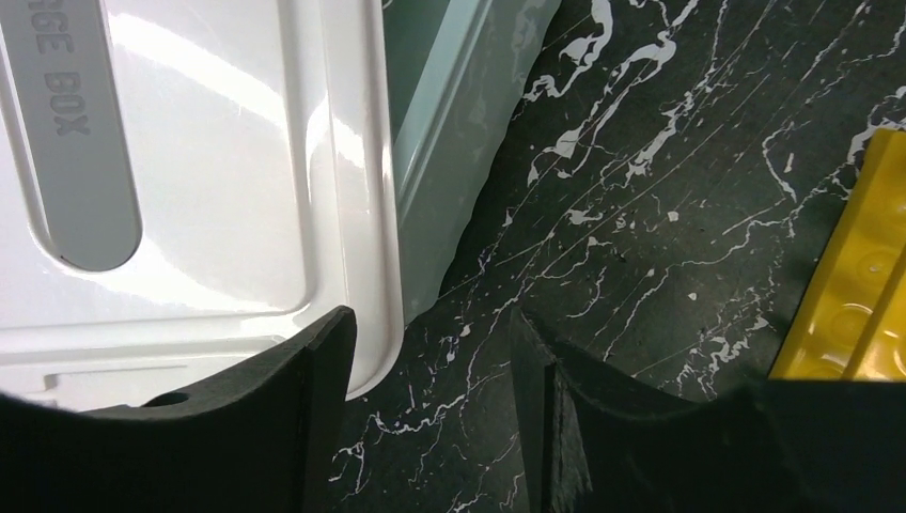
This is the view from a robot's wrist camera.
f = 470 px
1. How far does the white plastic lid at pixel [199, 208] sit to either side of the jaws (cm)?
Should be 8.3 cm left.
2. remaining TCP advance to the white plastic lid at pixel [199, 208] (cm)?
Around 3.9 cm forward.
